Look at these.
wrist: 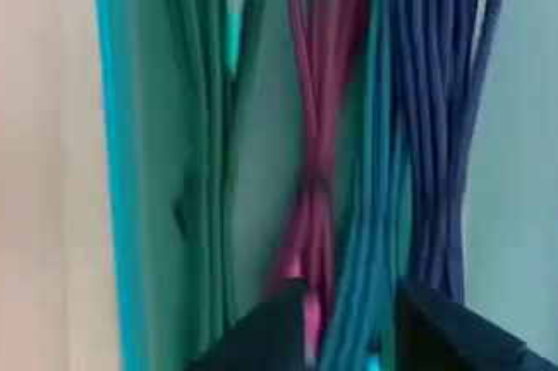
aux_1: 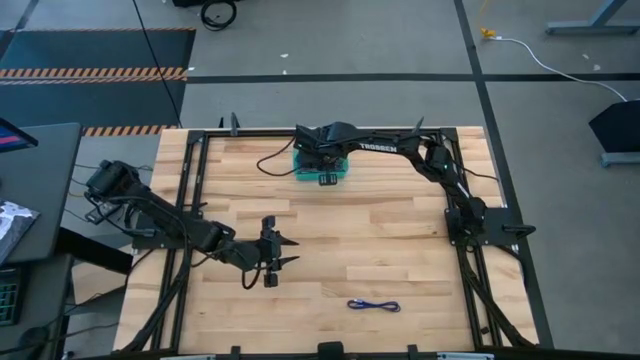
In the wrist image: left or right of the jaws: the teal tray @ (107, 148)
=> left
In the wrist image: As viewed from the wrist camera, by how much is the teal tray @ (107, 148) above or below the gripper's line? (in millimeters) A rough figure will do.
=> up by 14
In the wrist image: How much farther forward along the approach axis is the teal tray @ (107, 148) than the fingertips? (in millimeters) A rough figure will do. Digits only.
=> 60
